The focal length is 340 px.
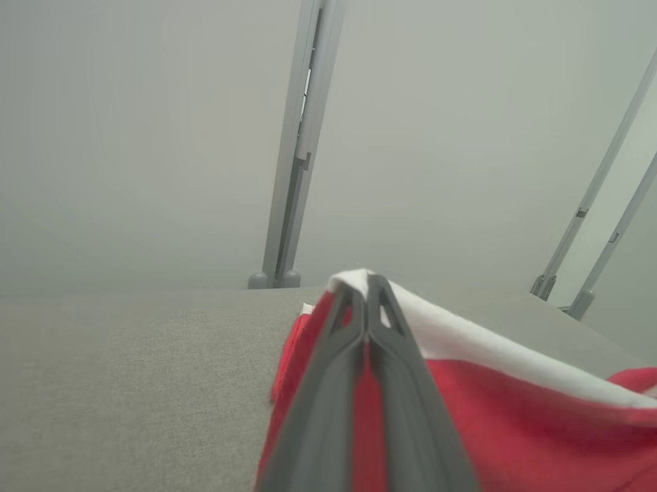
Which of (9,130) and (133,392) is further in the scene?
(9,130)

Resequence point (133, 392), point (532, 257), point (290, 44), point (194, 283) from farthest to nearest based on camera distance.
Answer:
1. point (532, 257)
2. point (194, 283)
3. point (290, 44)
4. point (133, 392)

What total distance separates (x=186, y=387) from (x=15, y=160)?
1.494 feet

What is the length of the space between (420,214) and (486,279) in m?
0.39

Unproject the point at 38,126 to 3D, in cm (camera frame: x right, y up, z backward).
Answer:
(-39.0, 16.1, -49.0)

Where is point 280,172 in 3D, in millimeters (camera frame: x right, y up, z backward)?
(-87, 137, -650)

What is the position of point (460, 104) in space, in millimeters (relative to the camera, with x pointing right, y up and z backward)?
(297, 318, -731)

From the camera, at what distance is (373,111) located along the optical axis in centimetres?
66.9

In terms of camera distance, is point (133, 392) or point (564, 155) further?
point (564, 155)

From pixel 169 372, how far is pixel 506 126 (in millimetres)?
873

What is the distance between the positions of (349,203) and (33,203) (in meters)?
0.52

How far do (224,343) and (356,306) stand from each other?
0.843 feet

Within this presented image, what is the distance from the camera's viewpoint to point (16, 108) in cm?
47.4

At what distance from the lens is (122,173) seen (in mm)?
551

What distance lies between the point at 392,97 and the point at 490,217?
463mm

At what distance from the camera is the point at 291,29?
0.56 metres

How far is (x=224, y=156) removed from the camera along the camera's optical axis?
598mm

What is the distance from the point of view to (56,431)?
0.692 feet

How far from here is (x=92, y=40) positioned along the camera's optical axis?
47.6 centimetres

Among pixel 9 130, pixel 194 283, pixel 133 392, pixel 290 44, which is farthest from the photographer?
pixel 194 283

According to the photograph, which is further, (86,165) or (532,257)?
(532,257)

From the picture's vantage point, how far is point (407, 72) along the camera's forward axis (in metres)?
0.66

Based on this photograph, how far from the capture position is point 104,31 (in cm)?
47.7
